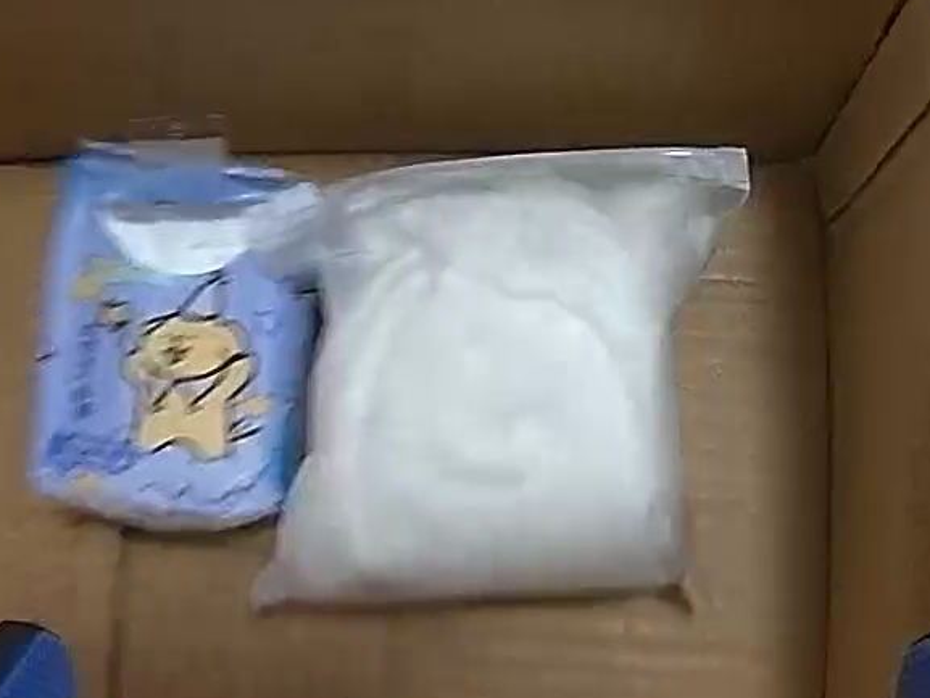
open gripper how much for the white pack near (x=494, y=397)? About 3.3 inches.
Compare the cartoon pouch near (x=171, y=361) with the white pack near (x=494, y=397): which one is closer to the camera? The white pack.
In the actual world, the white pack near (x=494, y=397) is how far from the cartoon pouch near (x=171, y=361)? About 3.6 inches.
